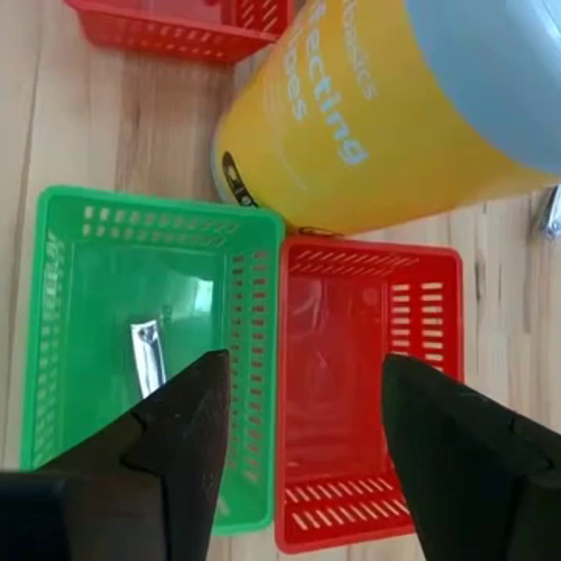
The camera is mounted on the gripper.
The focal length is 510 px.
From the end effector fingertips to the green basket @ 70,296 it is 19.1 centimetres.
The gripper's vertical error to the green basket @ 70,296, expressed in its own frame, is 4.5 centimetres down.
